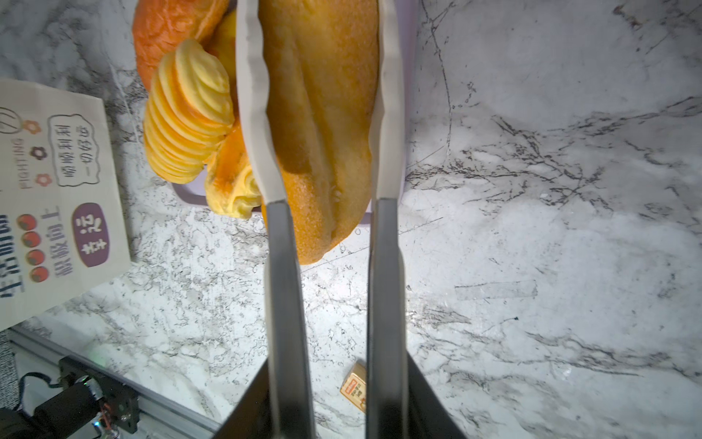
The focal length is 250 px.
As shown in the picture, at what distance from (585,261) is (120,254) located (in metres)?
0.50

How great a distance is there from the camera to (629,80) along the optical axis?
15.8cm

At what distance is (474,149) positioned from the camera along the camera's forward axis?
0.19 meters

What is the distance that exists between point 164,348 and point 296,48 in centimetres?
42.8

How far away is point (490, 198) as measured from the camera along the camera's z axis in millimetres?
192

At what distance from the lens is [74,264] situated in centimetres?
28.5

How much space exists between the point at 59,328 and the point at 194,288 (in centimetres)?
37.5

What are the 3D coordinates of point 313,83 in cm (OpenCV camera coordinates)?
(-1.1, -4.8, 10.0)

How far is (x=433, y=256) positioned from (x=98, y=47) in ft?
1.56

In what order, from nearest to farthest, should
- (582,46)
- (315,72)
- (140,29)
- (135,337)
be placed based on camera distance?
(315,72), (582,46), (140,29), (135,337)

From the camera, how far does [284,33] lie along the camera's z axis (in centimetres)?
9.2

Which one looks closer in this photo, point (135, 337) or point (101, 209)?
point (101, 209)

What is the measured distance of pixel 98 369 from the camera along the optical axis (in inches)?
16.79

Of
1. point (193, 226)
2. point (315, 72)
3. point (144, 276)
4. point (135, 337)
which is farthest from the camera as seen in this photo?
point (135, 337)

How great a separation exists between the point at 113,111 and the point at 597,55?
19.67 inches

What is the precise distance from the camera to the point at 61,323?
448 mm

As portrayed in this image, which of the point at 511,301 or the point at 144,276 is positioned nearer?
the point at 511,301

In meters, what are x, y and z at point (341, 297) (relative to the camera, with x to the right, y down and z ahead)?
(0.001, 0.082, 0.248)

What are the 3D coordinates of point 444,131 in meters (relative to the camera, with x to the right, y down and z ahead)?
(0.083, -0.060, 0.197)

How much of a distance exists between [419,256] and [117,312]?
0.46m

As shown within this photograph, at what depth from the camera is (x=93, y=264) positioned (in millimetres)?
303

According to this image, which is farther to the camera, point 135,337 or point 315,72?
point 135,337

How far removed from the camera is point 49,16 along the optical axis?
0.35 meters
